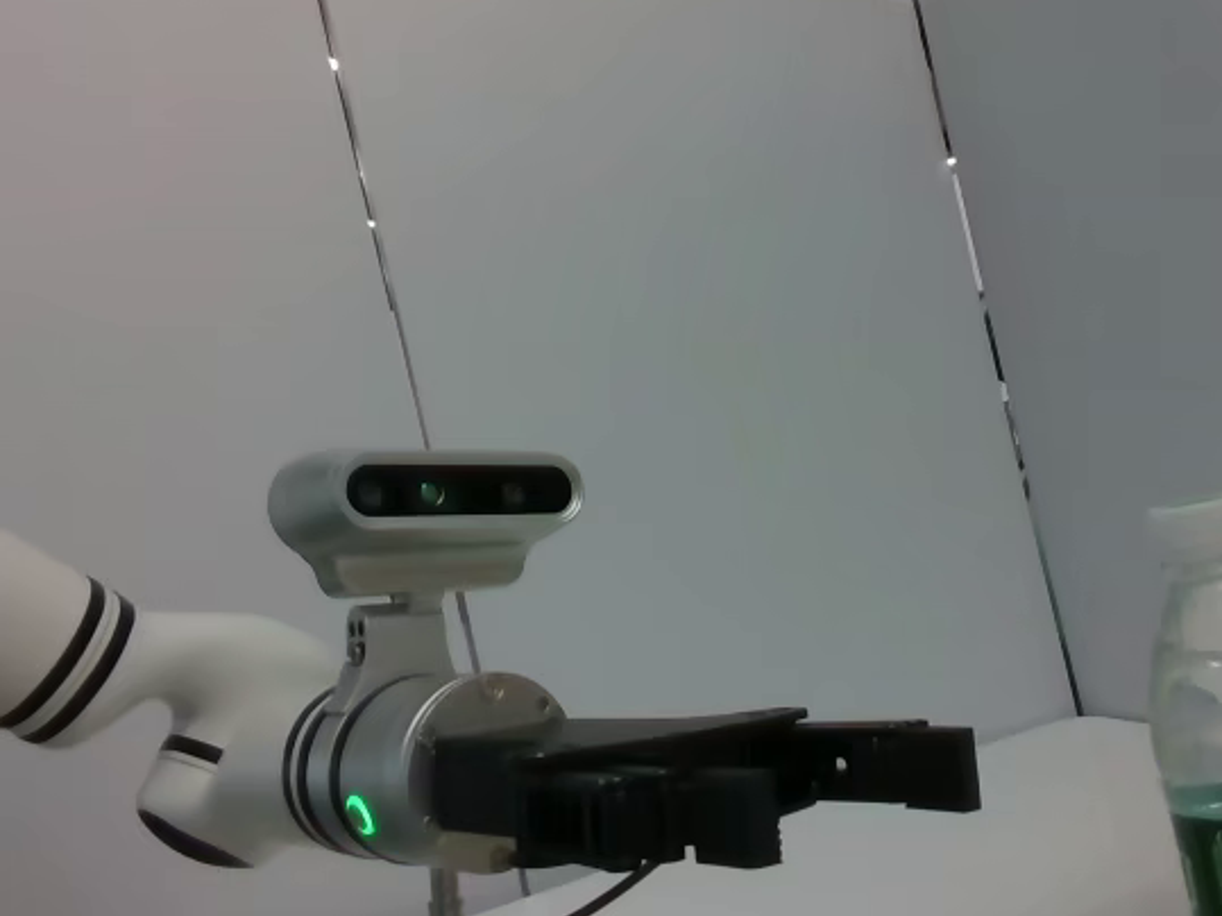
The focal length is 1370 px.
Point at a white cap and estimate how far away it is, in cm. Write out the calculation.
Location: (1211, 529)
Opposite edges: (1197, 502), (1209, 559)
Span in the image = √((1209 - 1197)² + (559 - 502)²) = 58 px
Actual span ≈ 1.8 cm
Depth = focal length × actual span / span in the image = 1370 × 1.8 / 58 = 42.5 cm
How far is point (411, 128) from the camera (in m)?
0.855
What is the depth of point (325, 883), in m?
0.805
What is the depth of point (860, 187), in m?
0.958
